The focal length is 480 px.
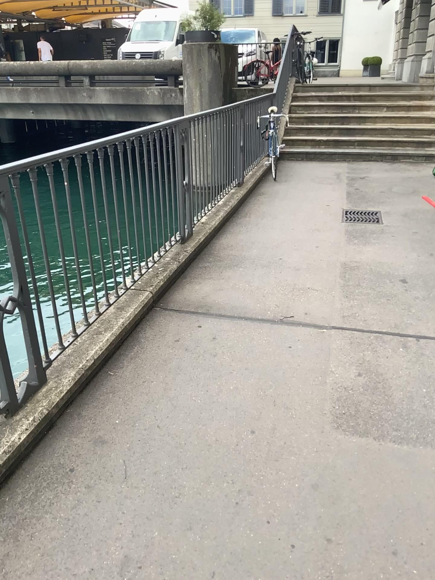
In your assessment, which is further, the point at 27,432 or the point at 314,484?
the point at 27,432

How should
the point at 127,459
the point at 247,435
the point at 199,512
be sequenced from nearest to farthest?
the point at 199,512 < the point at 127,459 < the point at 247,435

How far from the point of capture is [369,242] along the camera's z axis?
14.7ft

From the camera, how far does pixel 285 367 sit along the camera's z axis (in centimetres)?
262

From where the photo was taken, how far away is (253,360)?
8.82 feet

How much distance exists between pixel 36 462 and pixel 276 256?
8.88 ft

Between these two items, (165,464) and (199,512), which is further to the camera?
(165,464)

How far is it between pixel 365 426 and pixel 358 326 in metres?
0.95

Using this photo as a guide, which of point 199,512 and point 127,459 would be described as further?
point 127,459

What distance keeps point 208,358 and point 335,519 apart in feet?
3.83

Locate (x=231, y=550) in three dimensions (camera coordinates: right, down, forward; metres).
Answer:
(0.05, 0.90, 1.62)

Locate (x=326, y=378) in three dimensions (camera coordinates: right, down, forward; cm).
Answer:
(58, 50, 252)

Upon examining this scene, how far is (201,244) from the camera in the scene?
14.9 ft

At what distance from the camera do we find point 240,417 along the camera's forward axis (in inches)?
88.2

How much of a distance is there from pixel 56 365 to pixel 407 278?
265cm

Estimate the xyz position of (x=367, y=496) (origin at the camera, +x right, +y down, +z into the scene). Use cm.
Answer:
(57, 81, 182)

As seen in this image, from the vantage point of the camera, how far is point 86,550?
5.30 feet

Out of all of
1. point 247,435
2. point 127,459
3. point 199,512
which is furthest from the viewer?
point 247,435

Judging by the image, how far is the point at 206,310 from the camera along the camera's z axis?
3262 millimetres

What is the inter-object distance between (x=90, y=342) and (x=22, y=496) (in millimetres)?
911

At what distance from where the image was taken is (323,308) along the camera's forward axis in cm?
326

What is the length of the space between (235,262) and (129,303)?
1.31 meters

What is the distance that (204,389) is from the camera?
95.8 inches
